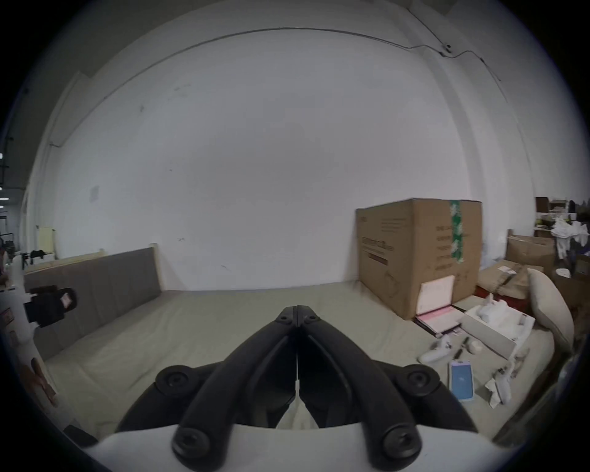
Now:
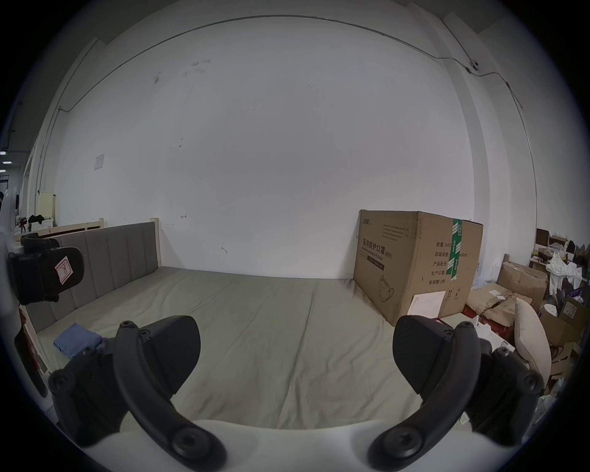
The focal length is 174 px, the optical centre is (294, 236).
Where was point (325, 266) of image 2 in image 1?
[328, 270]
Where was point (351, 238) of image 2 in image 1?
[350, 239]
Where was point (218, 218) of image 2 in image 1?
[215, 236]
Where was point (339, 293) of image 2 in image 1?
[345, 296]
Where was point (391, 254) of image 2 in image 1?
[392, 247]
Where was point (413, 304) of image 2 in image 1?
[422, 294]
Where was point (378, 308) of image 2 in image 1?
[387, 305]
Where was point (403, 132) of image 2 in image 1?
[387, 126]
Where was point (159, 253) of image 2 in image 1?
[161, 278]
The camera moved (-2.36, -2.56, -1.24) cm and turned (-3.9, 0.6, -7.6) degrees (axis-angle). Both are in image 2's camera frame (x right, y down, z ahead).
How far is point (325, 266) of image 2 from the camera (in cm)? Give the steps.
In image 1: (328, 270)
Lens distortion: small
Without the rotation = (328, 270) rotated by (3.9, -0.6, 7.6) degrees = (322, 262)
Parallax in y = 262 - 266 = -4 px, too small to triangulate
Depth ~ 119.1 cm
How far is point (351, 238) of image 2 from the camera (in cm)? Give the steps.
In image 1: (350, 239)
Lens distortion: small
Without the rotation = (350, 239) rotated by (3.9, -0.6, 7.6) degrees = (348, 234)
Parallax in y = 234 - 238 = -4 px, too small to triangulate
Depth ~ 117.4 cm
